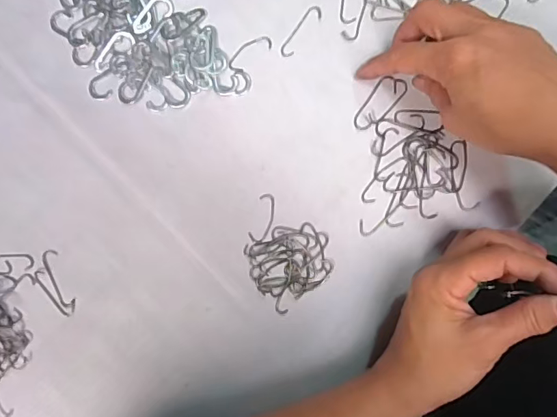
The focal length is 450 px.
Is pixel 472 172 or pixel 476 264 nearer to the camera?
pixel 476 264

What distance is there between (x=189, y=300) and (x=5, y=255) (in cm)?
14.3

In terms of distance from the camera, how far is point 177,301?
0.327 meters

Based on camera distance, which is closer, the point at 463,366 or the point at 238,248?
the point at 463,366

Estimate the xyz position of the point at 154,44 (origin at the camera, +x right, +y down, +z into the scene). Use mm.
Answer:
(-92, -122, 336)

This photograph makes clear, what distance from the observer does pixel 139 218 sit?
330 mm

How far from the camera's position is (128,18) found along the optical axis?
0.336 metres

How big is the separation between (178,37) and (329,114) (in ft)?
0.411

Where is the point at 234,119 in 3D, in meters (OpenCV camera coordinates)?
(-0.033, -0.066, 0.335)

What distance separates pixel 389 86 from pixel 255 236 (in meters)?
0.148

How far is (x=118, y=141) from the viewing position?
1.098 feet

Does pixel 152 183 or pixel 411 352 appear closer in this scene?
pixel 411 352

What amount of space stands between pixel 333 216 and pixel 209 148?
10.4 cm

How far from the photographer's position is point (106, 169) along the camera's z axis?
33.2cm

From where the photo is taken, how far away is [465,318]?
0.257 m

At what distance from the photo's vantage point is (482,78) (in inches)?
9.85

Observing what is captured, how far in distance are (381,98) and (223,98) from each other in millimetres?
116

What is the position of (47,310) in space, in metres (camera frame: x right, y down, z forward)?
(-0.170, 0.075, 0.325)

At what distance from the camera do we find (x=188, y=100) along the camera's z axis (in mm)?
336

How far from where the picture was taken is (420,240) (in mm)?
323

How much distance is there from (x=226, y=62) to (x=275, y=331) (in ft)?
0.658
